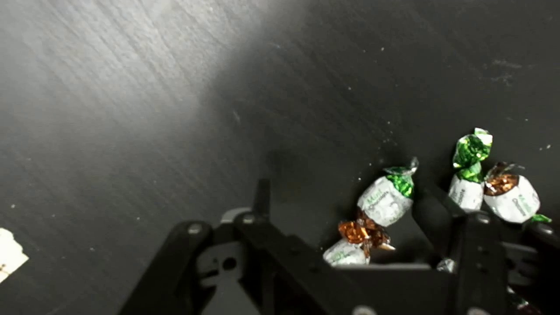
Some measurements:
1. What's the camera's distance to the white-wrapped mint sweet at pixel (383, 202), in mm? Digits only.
160
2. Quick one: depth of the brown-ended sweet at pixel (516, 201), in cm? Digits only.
15.7
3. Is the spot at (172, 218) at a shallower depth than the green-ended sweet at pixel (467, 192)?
no
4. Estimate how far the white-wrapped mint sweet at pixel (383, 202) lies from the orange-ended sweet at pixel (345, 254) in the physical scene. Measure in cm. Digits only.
4.1
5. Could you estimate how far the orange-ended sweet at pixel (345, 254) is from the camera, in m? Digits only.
0.181
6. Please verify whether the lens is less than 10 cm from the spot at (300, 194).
no
